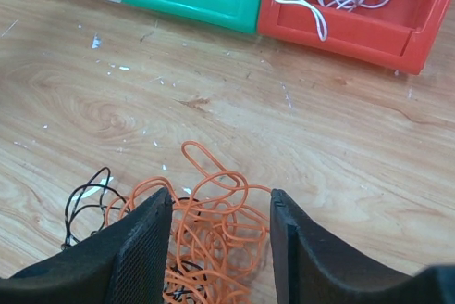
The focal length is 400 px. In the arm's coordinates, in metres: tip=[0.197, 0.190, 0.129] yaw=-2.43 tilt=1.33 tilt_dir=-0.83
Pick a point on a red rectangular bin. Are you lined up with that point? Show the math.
Red rectangular bin: pixel (384, 36)
Spot straight below the gripper: (251, 261)
Offset right in the image ≈ 0.096 m
Offset up in the image ≈ 0.138 m
Image right, in the arm's axes = (cos(yaw), sin(yaw)) = (cos(-2.43), sin(-2.43)) = (-0.757, -0.653)
Image up, in the arm's axes = (-sin(yaw), cos(yaw)) = (0.653, -0.757)
Move = offset right * image right + offset up * image up = 0.096 * (-0.757, -0.653) + 0.138 * (0.653, -0.757) = (0.017, -0.167) m
Target = tip + move = (0.197, 0.190) + (0.017, -0.167) = (0.214, 0.023) m
Length of the move = sqrt(0.017^2 + (-0.167)^2) = 0.168 m
Lined up (within 0.02 m)? 0.168 >= 0.02, so no
